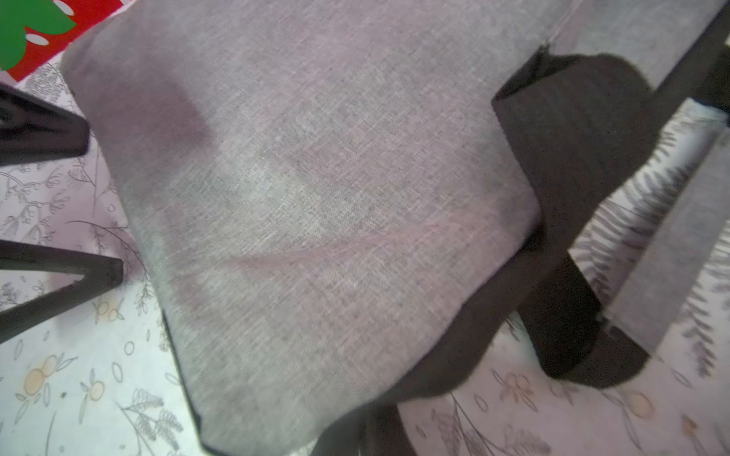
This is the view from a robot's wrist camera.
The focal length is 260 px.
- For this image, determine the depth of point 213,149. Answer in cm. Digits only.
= 12.2
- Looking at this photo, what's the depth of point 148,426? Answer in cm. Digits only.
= 12.3
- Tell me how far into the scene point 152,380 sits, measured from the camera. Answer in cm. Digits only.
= 12.9
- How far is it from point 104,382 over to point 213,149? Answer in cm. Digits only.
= 12.7
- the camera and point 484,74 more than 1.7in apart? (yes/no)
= Yes.
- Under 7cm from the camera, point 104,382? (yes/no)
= No.
